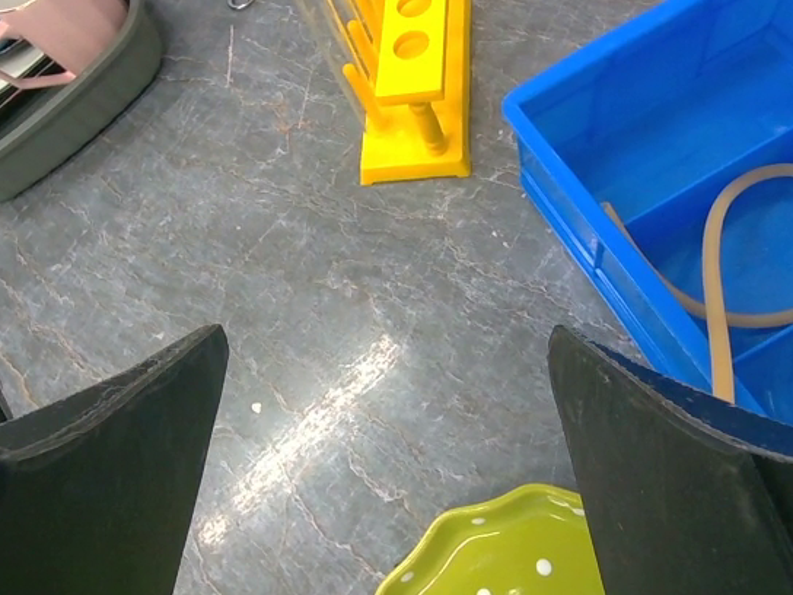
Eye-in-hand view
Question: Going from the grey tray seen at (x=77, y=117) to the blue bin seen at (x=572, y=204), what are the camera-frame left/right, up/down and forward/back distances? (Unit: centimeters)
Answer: 34.8 cm right / 9.2 cm down / 18.6 cm back.

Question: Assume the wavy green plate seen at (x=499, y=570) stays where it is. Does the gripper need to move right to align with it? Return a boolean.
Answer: True

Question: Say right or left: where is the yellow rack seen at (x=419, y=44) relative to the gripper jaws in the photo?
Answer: Right.

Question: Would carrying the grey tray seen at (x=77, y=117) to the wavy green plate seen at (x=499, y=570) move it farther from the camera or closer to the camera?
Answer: Closer.

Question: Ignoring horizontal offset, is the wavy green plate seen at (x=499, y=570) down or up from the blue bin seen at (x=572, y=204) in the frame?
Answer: Down.

